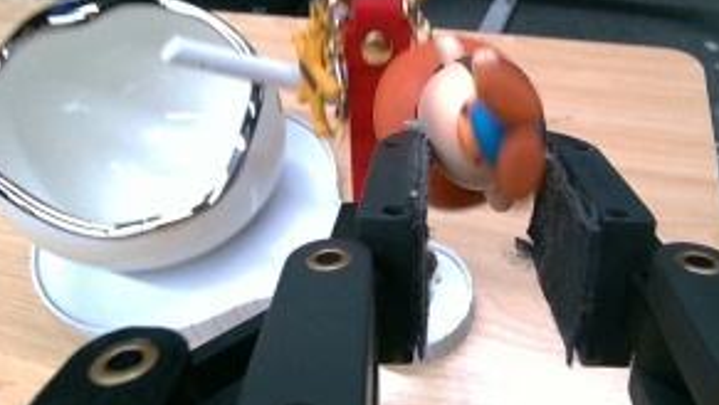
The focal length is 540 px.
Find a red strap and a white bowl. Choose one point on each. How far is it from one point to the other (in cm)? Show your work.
Red strap: pixel (376, 16), depth ~ 13.1 cm
White bowl: pixel (127, 146), depth ~ 29.1 cm
Gap in the image plane ~ 15.6 cm
Depth gap = 29.1 - 13.1 = 16.0 cm
Straight-line distance = sqrt(gap in the image plane**2 + depth gap**2) = sqrt(15.6**2 + 16.0**2) = 22.3 cm
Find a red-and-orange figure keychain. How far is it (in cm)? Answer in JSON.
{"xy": [443, 87], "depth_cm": 10.3}
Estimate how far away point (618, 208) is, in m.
0.08
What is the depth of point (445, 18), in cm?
165.4
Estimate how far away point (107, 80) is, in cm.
28.0
